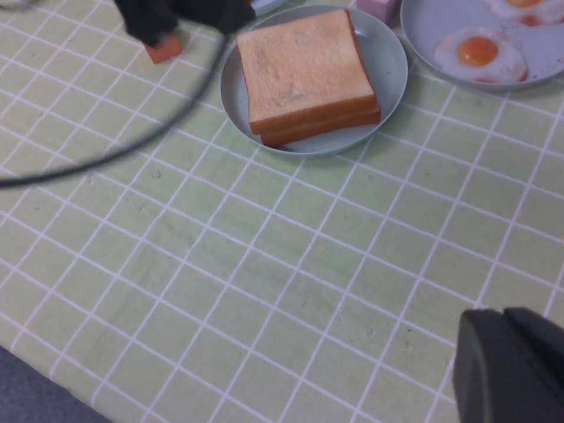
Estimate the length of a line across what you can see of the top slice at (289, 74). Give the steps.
Real size ≈ 11.0 cm
Opposite edges: (246, 85), (360, 58)
Apparent size = √((360 - 246)² + (85 - 58)²) = 117 px
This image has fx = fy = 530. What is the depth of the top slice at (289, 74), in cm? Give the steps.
Distance = focal length · real size / apparent size = 530 · 11.0 / 117 = 49.8 cm
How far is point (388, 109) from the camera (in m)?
0.513
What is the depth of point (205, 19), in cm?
33.6
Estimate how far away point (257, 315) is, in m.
0.451
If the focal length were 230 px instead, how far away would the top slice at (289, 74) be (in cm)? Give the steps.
Distance = focal length · real size / apparent size = 230 · 11.0 / 117 = 21.6 cm
